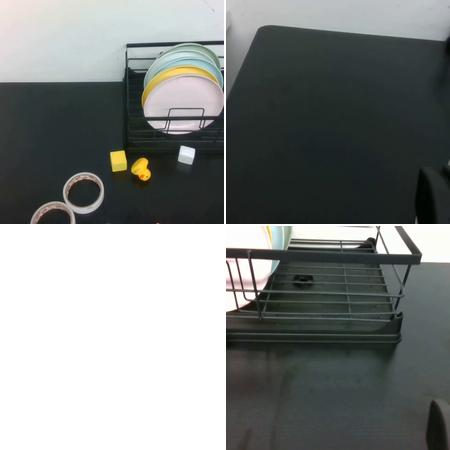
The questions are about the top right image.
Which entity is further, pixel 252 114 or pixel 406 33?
pixel 406 33

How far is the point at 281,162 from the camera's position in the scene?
1.100 ft

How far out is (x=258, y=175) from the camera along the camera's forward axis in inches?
12.48

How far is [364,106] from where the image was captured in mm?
445

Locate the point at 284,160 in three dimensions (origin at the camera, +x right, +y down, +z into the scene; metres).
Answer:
(-0.065, 0.059, 0.339)

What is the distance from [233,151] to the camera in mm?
340

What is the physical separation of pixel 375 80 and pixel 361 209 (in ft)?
0.89

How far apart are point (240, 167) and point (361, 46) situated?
1.282ft

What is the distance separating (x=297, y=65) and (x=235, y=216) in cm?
31.0

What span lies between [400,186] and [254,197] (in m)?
0.16

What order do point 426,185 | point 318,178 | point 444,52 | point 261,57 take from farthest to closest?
point 444,52
point 261,57
point 318,178
point 426,185

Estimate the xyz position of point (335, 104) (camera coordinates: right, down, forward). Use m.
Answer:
(-0.005, -0.012, 0.439)

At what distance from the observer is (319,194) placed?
30.9 cm

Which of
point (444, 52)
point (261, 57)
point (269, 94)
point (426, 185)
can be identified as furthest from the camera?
point (444, 52)

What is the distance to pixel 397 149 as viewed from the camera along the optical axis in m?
0.38

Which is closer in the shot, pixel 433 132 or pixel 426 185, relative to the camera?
pixel 426 185

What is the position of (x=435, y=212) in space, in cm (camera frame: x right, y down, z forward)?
(2.7, 2.8, 8.0)

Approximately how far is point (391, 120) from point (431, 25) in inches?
14.41

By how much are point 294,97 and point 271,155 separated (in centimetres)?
12.5

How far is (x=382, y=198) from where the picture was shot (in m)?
0.32

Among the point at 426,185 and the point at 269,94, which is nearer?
the point at 426,185

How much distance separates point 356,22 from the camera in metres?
0.67

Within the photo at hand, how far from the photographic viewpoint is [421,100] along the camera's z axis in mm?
477
